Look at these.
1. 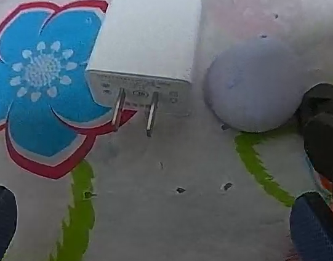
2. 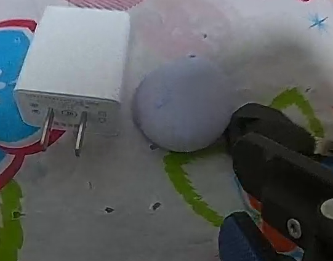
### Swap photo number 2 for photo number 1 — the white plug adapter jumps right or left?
Right

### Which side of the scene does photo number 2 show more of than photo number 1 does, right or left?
Right

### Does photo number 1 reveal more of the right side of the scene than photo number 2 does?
No

